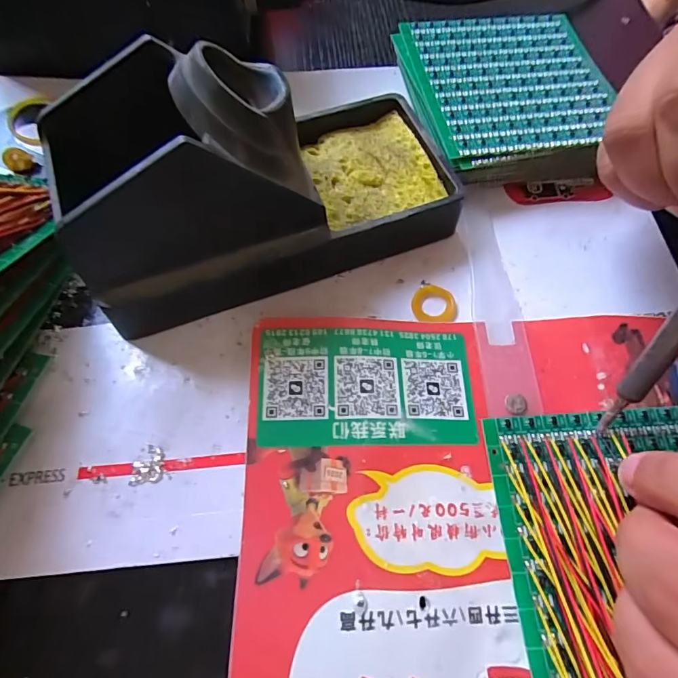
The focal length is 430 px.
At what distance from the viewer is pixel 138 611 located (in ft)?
0.443

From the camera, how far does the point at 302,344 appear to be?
16.5 centimetres

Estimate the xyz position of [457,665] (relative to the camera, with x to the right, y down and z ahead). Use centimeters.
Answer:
(3.5, 9.8, 12.8)

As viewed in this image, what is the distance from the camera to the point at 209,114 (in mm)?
126

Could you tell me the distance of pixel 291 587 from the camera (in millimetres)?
134

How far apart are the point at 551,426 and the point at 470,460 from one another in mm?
32

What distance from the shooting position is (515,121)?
0.654 ft

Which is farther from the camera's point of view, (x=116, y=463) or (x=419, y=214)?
(x=419, y=214)

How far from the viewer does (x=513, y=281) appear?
0.188 m

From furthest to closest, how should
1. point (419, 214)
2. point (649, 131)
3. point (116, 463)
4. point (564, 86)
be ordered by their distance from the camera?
point (564, 86), point (419, 214), point (116, 463), point (649, 131)

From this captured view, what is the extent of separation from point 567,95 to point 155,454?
0.807ft

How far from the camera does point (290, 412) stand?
0.512ft

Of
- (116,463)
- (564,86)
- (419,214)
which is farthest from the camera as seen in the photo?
(564,86)

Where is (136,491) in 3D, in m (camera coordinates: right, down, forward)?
(-0.071, 0.053, 0.149)

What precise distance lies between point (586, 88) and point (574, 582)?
0.725ft

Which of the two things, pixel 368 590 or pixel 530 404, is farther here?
pixel 530 404

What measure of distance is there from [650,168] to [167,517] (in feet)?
0.642

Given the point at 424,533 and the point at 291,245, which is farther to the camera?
the point at 291,245

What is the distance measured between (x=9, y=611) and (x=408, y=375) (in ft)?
0.497

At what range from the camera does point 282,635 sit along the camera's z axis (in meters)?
0.128

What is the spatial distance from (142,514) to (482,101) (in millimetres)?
230

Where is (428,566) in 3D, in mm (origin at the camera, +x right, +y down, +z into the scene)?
(29, 74, 138)

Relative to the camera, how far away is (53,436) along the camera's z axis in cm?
15.7
